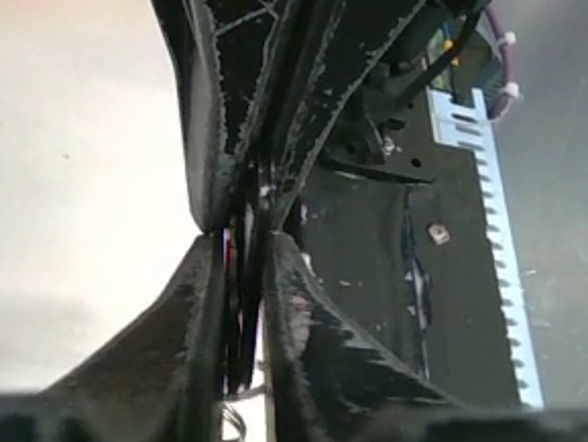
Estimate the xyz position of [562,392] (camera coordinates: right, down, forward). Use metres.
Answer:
(0.135, 0.085, 0.415)

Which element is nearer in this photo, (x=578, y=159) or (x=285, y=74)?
(x=285, y=74)

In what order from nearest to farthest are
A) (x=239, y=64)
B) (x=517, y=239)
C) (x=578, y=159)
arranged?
(x=239, y=64)
(x=517, y=239)
(x=578, y=159)

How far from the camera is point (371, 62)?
105 mm

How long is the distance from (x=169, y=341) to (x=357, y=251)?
12.29 inches

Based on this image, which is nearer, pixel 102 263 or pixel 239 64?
pixel 239 64

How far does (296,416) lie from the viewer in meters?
0.073

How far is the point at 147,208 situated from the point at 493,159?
0.708 ft

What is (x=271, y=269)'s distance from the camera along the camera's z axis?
12.2 centimetres

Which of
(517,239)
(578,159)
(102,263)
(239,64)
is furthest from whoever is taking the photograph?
(578,159)

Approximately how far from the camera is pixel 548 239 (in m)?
0.461

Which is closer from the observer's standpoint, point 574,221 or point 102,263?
point 102,263

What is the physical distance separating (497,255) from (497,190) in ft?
0.146

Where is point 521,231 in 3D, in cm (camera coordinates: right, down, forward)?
(12.8, 0.5, 45.6)

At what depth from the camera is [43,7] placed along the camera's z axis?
0.395 metres

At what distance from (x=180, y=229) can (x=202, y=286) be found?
0.260 meters

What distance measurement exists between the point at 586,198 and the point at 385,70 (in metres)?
0.150

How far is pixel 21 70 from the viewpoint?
374 millimetres

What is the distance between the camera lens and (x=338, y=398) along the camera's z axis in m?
0.077

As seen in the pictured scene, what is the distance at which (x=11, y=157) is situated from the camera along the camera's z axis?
0.351 meters

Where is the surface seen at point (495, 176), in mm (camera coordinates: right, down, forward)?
(117, -27, 469)

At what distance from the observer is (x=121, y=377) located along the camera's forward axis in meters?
0.082

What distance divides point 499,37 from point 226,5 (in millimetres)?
460
